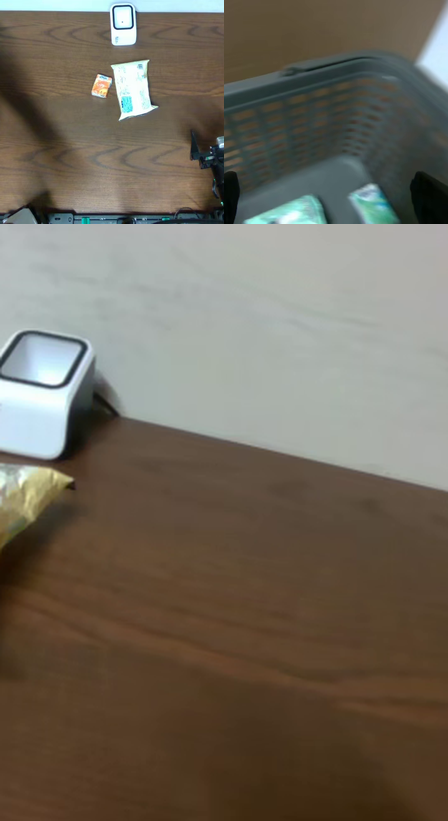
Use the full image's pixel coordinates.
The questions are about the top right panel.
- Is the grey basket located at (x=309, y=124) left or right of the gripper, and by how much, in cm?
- Left 2.3 centimeters
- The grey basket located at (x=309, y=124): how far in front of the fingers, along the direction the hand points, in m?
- 0.212 meters
